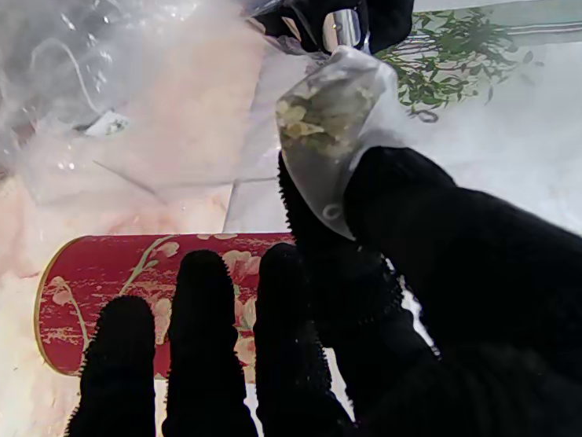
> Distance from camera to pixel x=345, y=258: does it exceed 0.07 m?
yes
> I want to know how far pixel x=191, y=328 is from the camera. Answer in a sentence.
The camera sees pixel x=191, y=328 at a depth of 0.137 m.
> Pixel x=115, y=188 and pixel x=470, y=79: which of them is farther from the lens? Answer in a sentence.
Of pixel x=115, y=188 and pixel x=470, y=79, the one with the larger depth is pixel x=470, y=79.
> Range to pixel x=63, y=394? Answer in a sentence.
The distance between the lens and pixel x=63, y=394 is 0.315 m.
